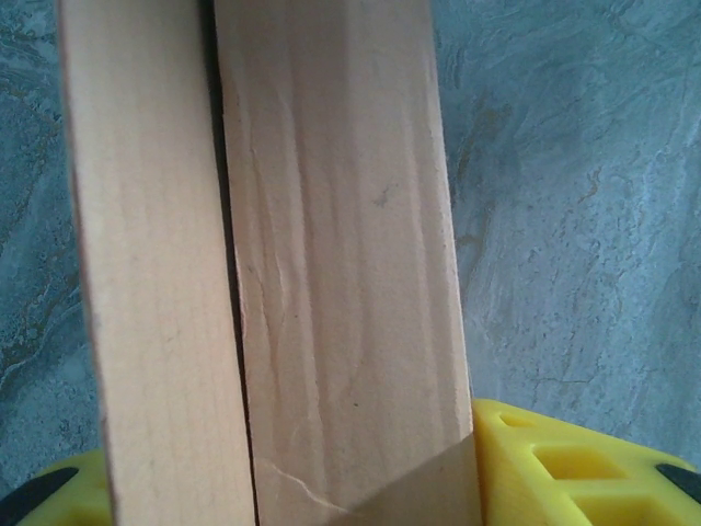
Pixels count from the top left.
> How far is it from the fingertips to the cardboard located at (354, 345)? No need to be exact. Answer in a sentence.
It's 3 centimeters.
